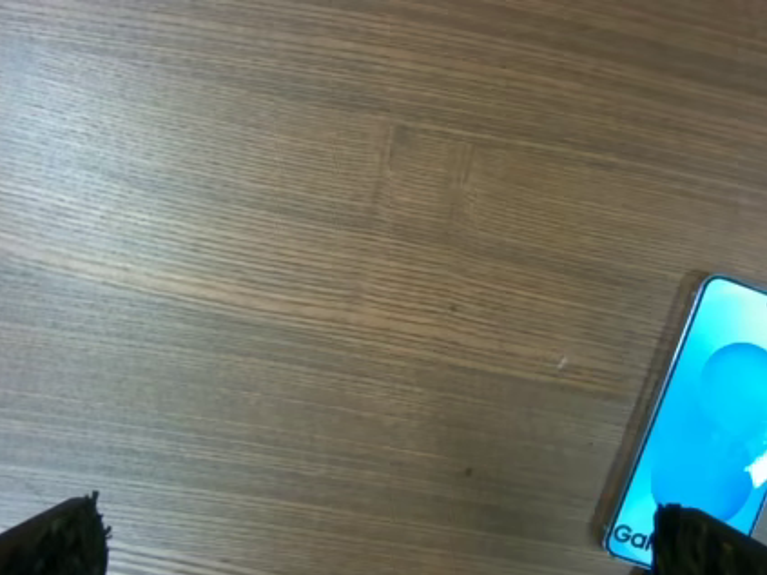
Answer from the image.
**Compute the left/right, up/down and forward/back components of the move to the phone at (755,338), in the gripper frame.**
Right 17.5 centimeters, down 5.5 centimeters and forward 17.9 centimeters.

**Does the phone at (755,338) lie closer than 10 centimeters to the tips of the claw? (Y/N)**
N.

